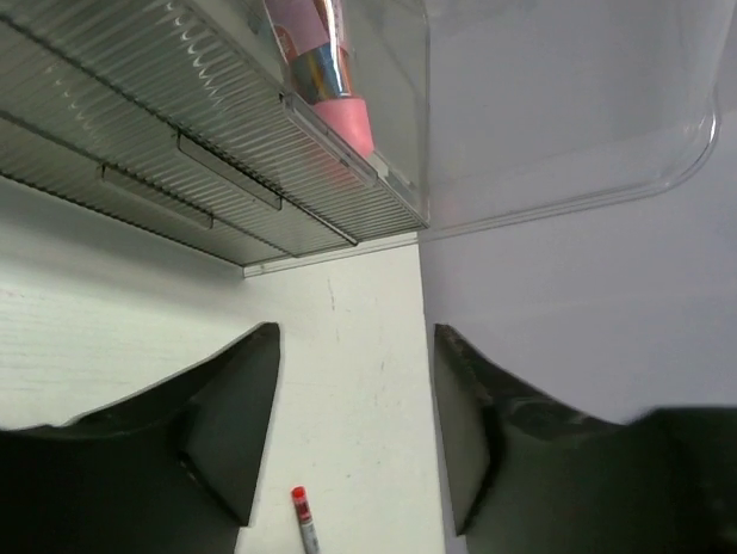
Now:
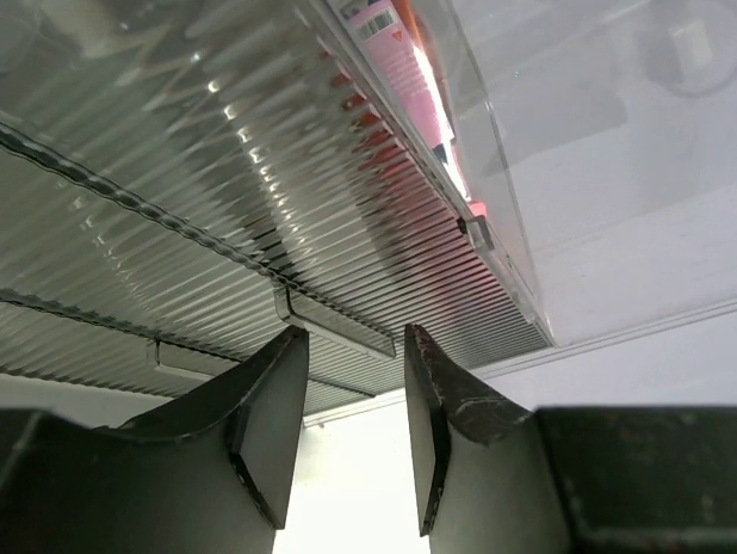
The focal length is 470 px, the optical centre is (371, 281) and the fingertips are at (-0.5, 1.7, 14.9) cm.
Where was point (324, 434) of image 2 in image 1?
[268, 282]
